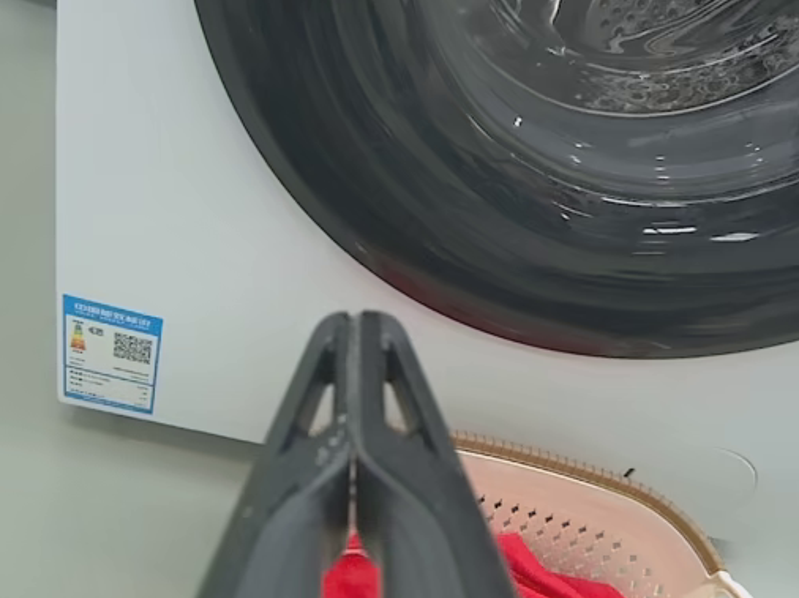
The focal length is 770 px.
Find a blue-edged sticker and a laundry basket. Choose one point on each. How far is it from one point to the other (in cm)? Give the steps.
Blue-edged sticker: at (111, 335), depth: about 56.5 cm
Laundry basket: at (602, 527), depth: about 52.6 cm
Offset in the image plane: about 37.2 cm
Depth offset = 56.5 - 52.6 = 3.9 cm
Total distance = sqrt(offset in the image plane^2 + depth offset^2) = sqrt(37.2^2 + 3.9^2) = 37.4 cm
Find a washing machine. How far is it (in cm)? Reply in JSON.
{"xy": [643, 38], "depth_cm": 41.8}
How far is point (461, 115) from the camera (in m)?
0.412
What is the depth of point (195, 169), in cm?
45.8
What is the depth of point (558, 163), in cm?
43.0
